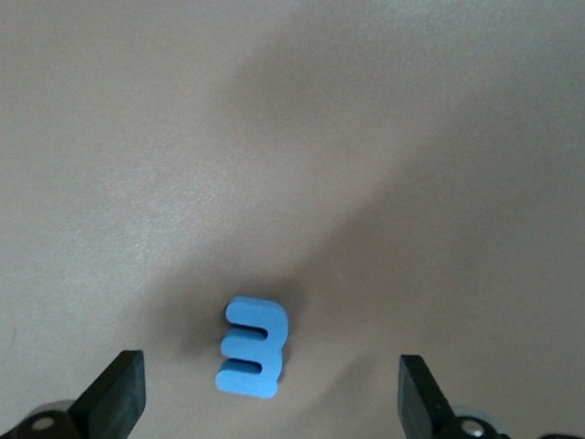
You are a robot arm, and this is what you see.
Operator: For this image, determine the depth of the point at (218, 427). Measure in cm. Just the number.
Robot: 17.9
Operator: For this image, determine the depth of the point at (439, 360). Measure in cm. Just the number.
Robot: 17.4
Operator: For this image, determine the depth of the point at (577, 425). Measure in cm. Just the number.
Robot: 17.7
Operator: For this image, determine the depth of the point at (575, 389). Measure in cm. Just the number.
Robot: 17.5
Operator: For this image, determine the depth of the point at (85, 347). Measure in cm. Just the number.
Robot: 17.4
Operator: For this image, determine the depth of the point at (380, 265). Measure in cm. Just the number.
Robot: 16.8
